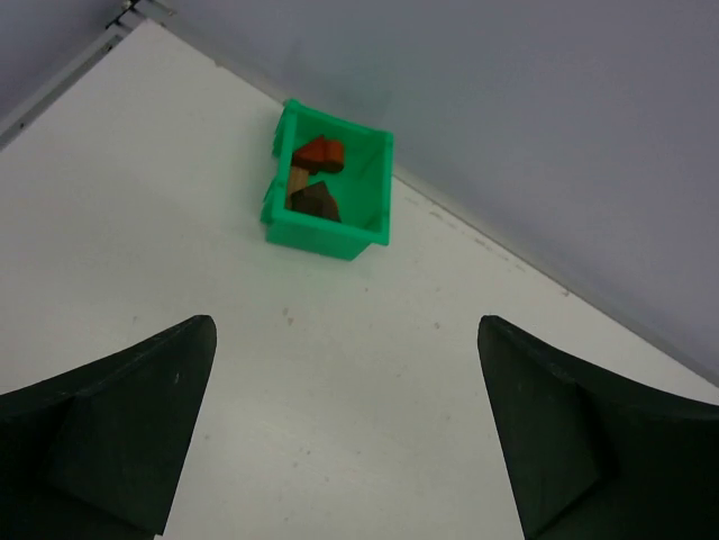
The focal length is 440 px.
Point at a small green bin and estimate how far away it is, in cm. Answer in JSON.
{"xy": [378, 191], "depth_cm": 48.1}
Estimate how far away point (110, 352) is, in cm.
37.0
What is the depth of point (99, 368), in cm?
9.7
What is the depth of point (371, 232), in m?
0.45
